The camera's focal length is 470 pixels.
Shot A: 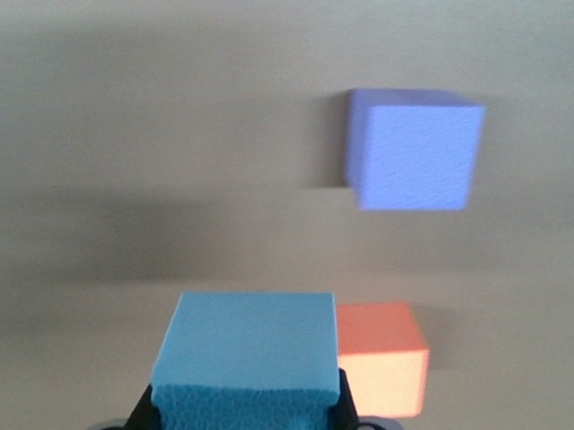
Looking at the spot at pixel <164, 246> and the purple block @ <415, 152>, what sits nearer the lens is the purple block @ <415, 152>.
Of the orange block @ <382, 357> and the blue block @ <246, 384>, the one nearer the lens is the blue block.
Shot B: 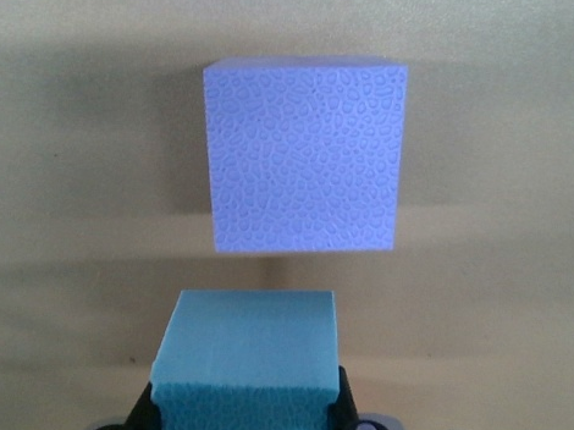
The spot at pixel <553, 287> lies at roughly 234 millimetres from the camera.
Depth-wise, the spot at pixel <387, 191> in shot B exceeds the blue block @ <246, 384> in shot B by 21 millimetres.
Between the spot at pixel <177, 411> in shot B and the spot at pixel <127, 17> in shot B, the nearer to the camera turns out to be the spot at pixel <177, 411> in shot B.
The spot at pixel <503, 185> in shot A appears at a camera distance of 337 millimetres.
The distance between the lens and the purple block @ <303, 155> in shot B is 146 millimetres.
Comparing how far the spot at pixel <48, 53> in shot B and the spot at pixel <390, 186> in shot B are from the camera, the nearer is the spot at pixel <390, 186> in shot B.
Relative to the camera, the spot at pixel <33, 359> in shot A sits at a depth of 379 millimetres.
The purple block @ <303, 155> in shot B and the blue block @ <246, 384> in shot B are 69 millimetres apart.
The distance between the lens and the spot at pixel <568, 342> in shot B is 246 millimetres.
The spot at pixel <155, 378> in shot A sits 138 millimetres from the camera.
